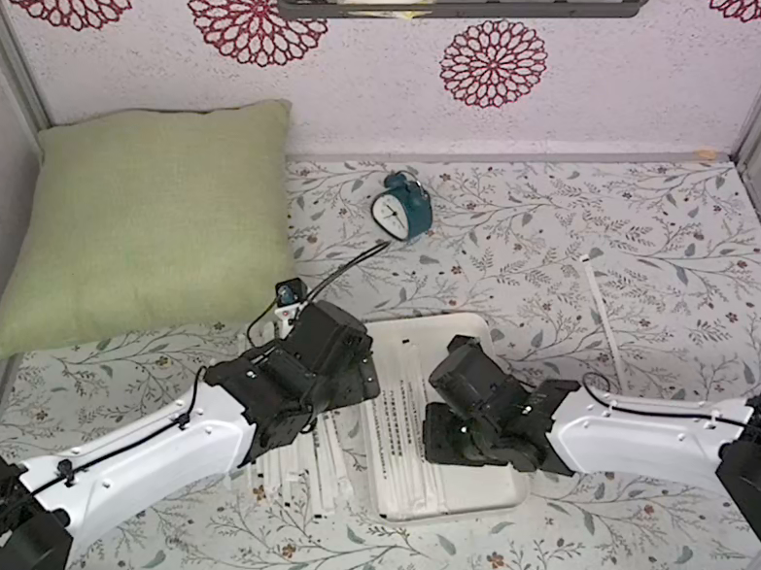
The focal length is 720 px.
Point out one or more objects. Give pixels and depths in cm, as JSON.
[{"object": "teal alarm clock", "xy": [403, 206], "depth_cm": 108.3}]
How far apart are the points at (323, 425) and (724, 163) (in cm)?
82.4
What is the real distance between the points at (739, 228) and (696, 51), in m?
0.288
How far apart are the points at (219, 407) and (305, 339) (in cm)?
11.0
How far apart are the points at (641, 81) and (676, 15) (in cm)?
12.1
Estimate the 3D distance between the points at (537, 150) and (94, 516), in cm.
99.9
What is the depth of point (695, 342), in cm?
102.0
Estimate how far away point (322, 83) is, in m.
1.169
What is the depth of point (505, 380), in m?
0.722
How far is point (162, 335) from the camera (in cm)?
102.1
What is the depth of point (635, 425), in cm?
57.2
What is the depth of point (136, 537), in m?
0.848
